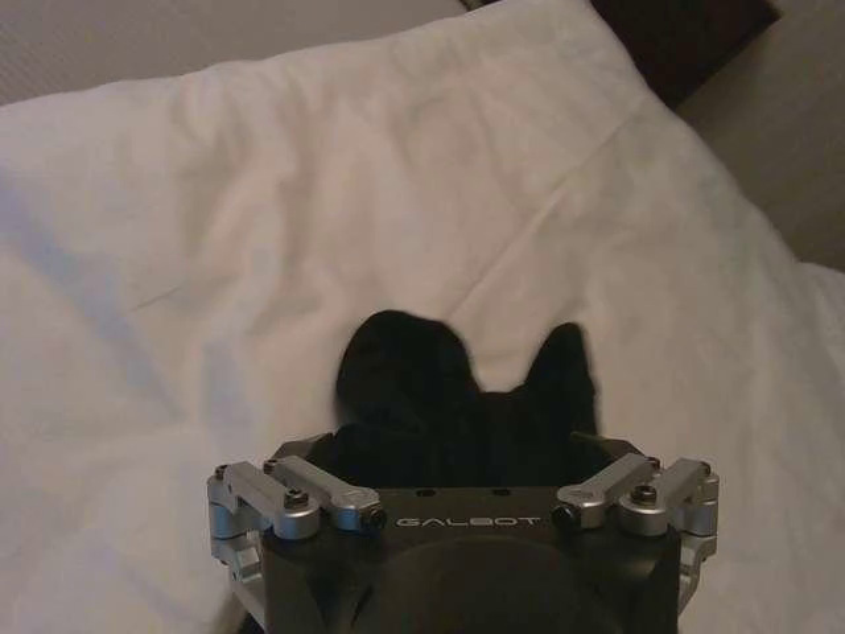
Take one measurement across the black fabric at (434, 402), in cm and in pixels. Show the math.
Physical span ~ 15.2 cm
Edge pixels: (337, 395), (594, 414)
Span in pixels = sqrt((594 - 337)**2 + (414 - 395)**2) = 258 px
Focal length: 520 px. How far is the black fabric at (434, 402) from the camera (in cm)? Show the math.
Distance from the camera = focal length * physical span / span in pixels = 520 * 15.2 / 258 = 30.6 cm
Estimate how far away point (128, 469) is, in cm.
25.2
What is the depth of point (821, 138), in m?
2.697
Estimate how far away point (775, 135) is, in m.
2.779
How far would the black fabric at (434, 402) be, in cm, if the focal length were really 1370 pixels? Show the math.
Distance from the camera = focal length * physical span / span in pixels = 1370 * 15.2 / 258 = 80.7 cm
